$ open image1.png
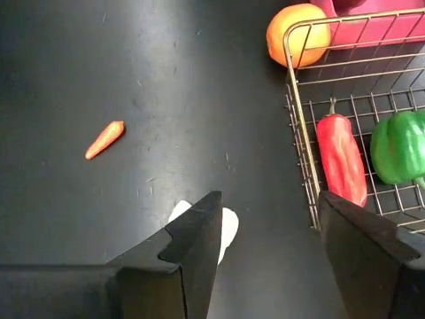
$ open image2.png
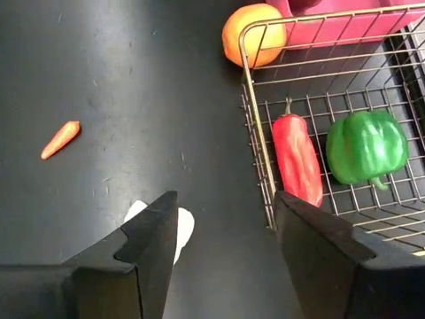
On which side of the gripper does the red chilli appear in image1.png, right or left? right
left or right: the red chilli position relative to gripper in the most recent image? right
